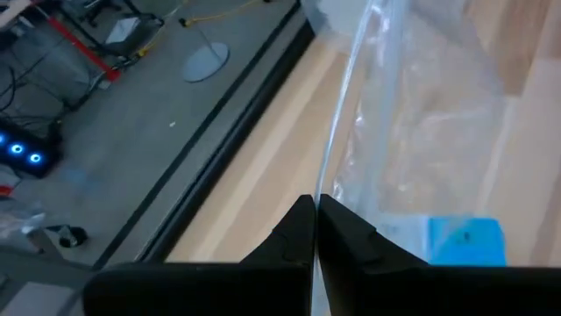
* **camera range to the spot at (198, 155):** 5.3 ft
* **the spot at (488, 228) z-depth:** 0.7 ft
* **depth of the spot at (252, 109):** 1.2 ft
